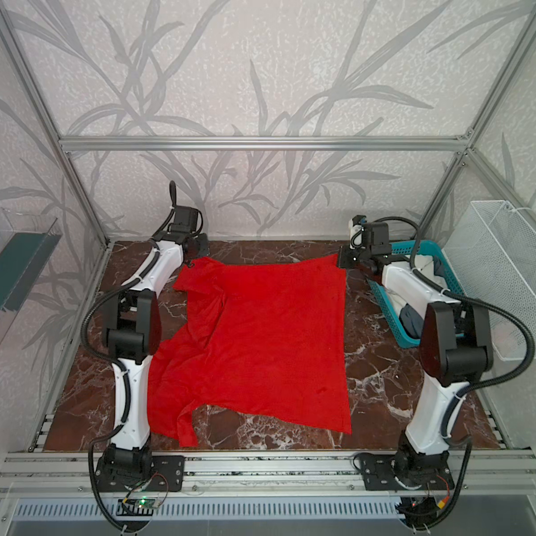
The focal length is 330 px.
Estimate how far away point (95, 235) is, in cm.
122.9
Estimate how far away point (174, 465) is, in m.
0.759
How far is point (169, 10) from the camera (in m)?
0.749
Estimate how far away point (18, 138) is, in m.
0.832
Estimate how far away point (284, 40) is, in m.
0.795
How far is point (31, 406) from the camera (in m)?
0.880
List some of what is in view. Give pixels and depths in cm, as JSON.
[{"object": "green circuit board", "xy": [126, 508], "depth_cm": 72.6}]
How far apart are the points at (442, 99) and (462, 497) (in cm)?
98.1
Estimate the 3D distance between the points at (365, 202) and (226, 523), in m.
1.026
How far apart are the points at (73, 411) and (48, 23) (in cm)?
93.7
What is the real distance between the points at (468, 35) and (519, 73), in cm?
16.3
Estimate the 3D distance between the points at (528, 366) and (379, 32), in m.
0.775
